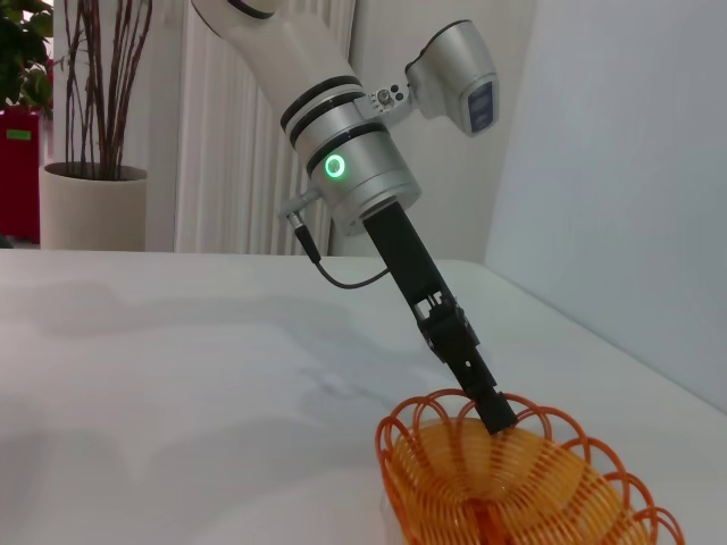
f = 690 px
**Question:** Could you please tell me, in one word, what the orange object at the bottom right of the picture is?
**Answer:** Basket

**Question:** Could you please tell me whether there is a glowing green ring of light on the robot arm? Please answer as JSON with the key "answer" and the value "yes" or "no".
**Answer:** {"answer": "yes"}

**Question:** What depth would a depth sensor at the camera report for pixel (59, 217) (inches)?
**Answer:** 80.4 in

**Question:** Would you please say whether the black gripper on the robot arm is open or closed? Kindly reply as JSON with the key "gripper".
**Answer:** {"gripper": "closed"}

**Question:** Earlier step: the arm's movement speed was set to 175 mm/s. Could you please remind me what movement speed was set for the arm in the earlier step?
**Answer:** The arm's movement speed was set to 175 mm/s.

